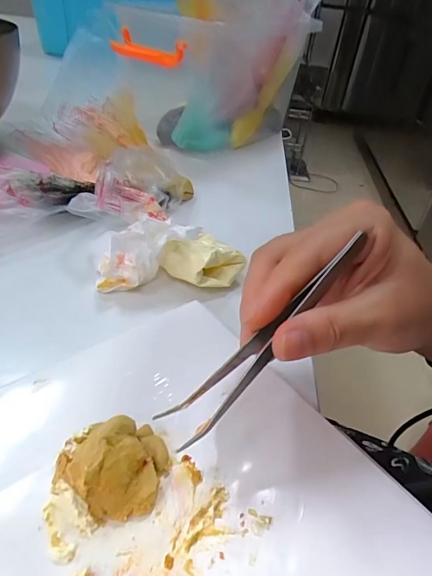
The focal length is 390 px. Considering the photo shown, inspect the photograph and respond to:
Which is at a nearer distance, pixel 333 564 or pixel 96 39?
pixel 333 564

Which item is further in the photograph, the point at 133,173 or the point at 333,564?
the point at 133,173

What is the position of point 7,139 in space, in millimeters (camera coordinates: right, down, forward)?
(-273, -194, 509)

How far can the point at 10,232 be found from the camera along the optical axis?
327 mm

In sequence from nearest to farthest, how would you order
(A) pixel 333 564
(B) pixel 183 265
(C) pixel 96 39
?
(A) pixel 333 564 → (B) pixel 183 265 → (C) pixel 96 39

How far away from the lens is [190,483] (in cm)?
17.6

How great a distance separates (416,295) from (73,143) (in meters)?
0.466

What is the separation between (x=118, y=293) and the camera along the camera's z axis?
29.8 centimetres

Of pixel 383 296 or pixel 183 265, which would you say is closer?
pixel 383 296

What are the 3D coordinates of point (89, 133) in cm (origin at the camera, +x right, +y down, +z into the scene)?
(-15.9, -19.4, 48.9)

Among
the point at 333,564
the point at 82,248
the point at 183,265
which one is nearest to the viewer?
the point at 333,564

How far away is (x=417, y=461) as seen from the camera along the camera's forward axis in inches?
18.84

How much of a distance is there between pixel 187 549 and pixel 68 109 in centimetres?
47.8

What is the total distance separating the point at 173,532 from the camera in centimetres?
16.1

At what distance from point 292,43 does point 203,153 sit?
0.189m

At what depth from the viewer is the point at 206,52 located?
0.456 m

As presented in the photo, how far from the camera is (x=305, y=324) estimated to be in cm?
15.6

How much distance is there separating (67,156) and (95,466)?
40.9 centimetres

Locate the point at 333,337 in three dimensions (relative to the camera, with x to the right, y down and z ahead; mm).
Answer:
(48, 20, 158)

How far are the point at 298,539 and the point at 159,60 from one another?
19.05 inches

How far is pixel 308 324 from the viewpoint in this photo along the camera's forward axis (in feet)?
0.514

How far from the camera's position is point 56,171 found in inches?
18.07

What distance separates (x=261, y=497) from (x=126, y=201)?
9.18 inches
